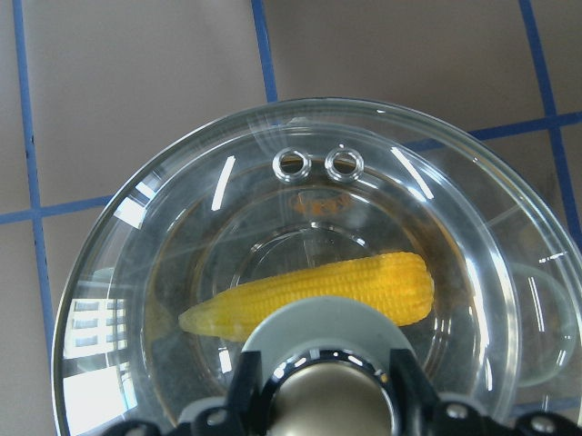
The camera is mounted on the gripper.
Prompt: Is point (394, 171) farther from the camera than point (248, 331), or is it the other way around?
1: point (394, 171) 2: point (248, 331)
Response: 2

Prompt: What is the distance between the camera and point (402, 92)?
1: 771 mm 2: 380 mm
Response: 2

Prompt: What depth would a depth sensor at the camera report for point (384, 317)?
1: 442 mm 2: 87 mm 3: 257 mm 4: 150 mm
Response: 4

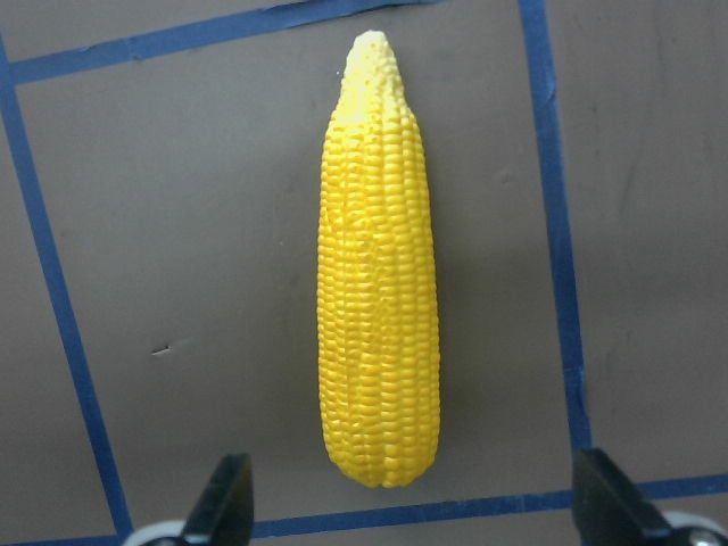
Prompt: Is point (2, 505) farther from the camera than point (435, 371), or is it the other way around?
1: point (2, 505) 2: point (435, 371)
Response: 1

Prompt: What is the distance between the camera and point (506, 107)?
1: 111 mm 2: 225 mm
Response: 2

Prompt: What depth would a depth sensor at the camera report for point (660, 264)?
1: 231 mm 2: 453 mm 3: 118 mm
Response: 1

